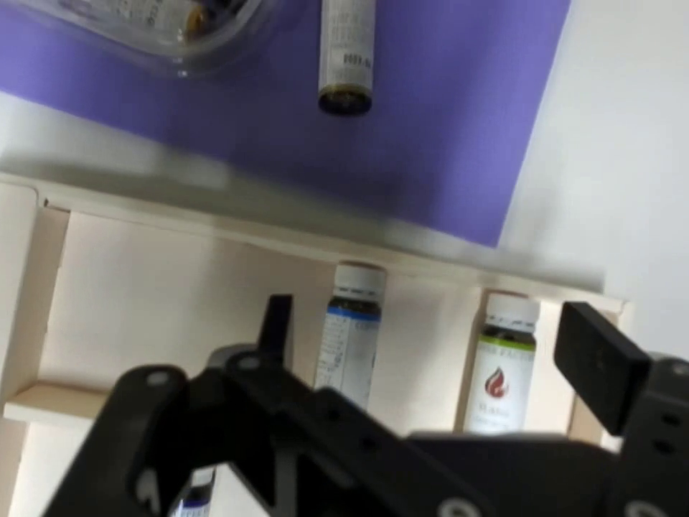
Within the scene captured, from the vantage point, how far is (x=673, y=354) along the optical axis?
0.248 m

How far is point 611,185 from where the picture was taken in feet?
0.821

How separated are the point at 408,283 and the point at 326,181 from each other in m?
0.061

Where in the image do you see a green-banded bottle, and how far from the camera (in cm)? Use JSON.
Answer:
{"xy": [501, 380], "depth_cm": 22.1}

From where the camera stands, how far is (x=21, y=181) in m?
0.215

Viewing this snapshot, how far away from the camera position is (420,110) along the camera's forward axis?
0.248 meters

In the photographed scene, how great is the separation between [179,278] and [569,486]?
19.1 cm

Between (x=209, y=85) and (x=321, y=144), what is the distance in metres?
0.059

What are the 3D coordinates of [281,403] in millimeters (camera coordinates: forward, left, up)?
(95, 11, -26)

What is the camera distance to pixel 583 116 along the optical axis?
251 mm

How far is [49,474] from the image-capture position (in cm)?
23.2

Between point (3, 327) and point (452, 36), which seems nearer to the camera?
point (3, 327)

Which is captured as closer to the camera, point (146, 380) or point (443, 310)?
point (146, 380)

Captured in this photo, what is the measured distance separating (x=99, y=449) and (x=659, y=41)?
286mm

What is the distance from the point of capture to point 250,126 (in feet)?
0.807

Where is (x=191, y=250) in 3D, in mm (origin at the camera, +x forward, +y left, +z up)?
(238, 70, 4)

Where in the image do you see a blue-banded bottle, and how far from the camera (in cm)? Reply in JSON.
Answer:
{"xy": [350, 344], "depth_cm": 21.8}

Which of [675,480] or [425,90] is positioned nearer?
[675,480]

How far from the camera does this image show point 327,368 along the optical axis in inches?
8.67
